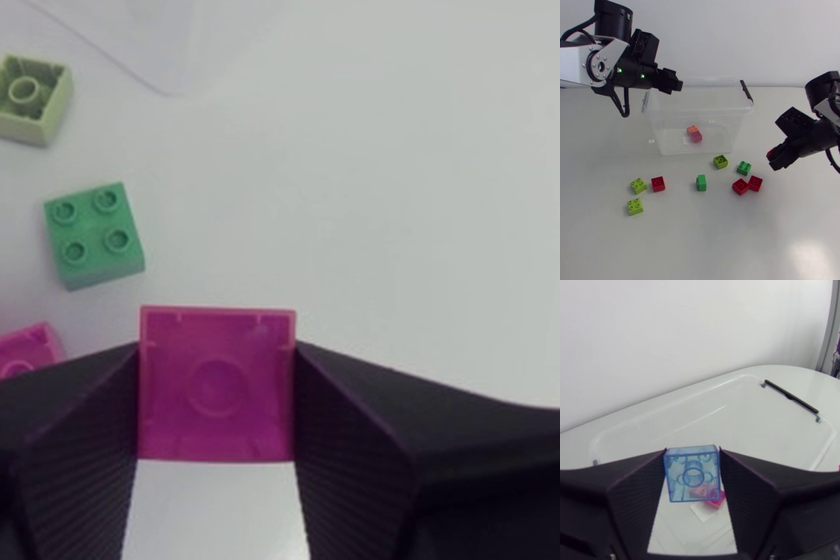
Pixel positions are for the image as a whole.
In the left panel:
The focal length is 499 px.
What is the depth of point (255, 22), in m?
0.248
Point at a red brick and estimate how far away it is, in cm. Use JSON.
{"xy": [215, 379], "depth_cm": 9.4}
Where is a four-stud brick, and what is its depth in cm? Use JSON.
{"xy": [92, 230], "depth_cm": 17.6}
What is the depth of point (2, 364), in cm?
15.3
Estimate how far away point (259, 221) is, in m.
0.206
